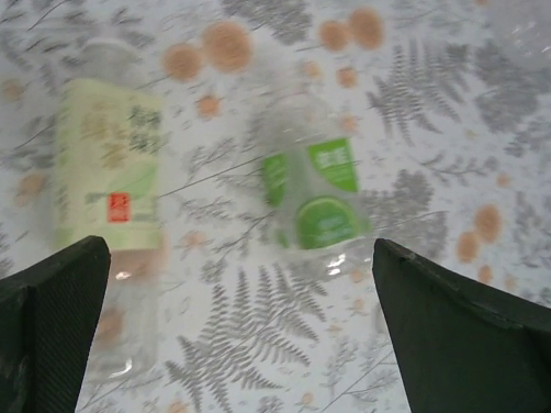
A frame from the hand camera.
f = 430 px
I need the distance from the fingertips to the green-labelled bottle @ (314, 191). Reply in plain English.
Answer:
roughly 0.162 metres
Determine the left-right offset of the yellow-labelled bottle @ (105, 164) from the fingertips. Reply in plain English.
Answer:
It comes to 0.075 metres left.
How deep is the yellow-labelled bottle @ (105, 164) relative to the fingertips, in the gripper's pointing direction? Reply in plain English.
Answer:
About 0.086 metres, forward only.
